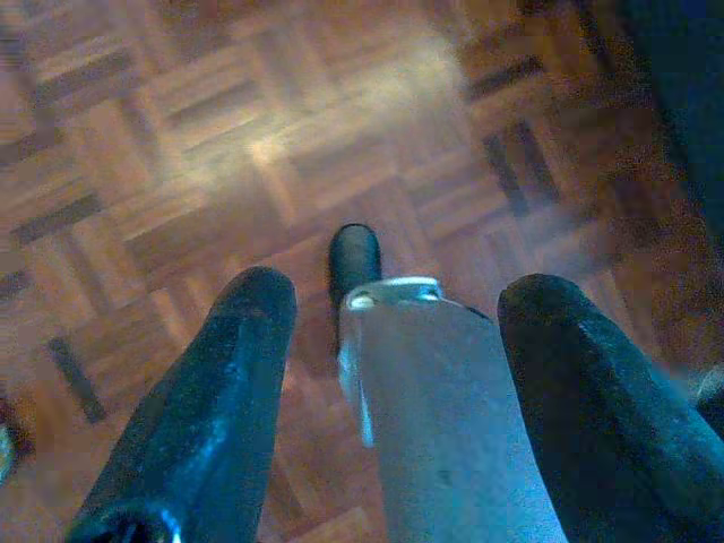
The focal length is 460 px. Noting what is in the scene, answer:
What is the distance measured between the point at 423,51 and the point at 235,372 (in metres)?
0.662

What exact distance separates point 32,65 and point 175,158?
0.220 m

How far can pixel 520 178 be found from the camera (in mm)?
658

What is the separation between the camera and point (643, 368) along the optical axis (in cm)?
6.5

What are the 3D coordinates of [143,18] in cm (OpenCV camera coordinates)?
(-29.7, -33.9, 60.4)

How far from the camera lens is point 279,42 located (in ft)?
2.025

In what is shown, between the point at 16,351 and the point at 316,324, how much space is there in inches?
16.14

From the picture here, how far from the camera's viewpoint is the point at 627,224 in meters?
0.676

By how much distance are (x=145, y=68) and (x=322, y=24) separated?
0.247m

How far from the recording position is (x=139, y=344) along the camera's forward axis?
24.80 inches

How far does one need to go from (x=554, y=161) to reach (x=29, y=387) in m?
0.807

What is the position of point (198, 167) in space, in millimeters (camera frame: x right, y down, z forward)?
(-226, -141, 618)

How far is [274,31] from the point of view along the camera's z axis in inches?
24.25

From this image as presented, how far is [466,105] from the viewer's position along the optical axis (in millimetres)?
645

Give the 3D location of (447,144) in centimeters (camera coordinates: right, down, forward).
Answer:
(11.8, -18.1, 64.5)

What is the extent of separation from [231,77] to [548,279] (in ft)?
2.045

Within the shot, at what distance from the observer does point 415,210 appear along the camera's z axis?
647mm

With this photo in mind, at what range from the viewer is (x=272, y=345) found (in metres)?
0.077
